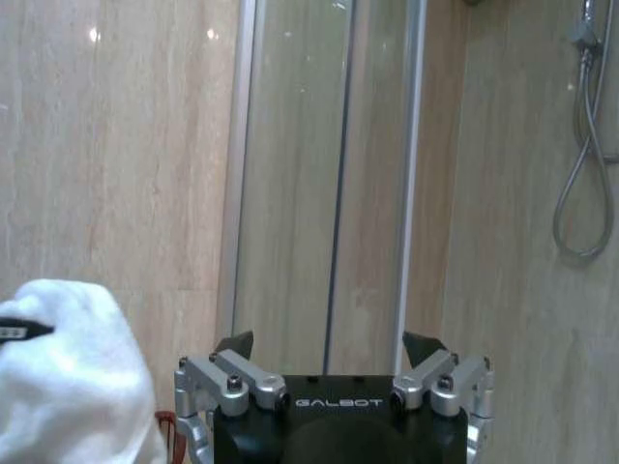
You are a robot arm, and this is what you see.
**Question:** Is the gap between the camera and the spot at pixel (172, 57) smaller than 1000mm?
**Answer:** Yes

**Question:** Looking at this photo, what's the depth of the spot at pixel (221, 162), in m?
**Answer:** 0.738m

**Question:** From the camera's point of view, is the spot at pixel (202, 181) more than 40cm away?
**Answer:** Yes

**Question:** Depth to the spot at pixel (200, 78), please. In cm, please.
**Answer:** 70.1cm

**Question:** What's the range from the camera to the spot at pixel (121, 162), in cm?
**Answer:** 62.7cm

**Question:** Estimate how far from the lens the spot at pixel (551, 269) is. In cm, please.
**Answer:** 93.0cm

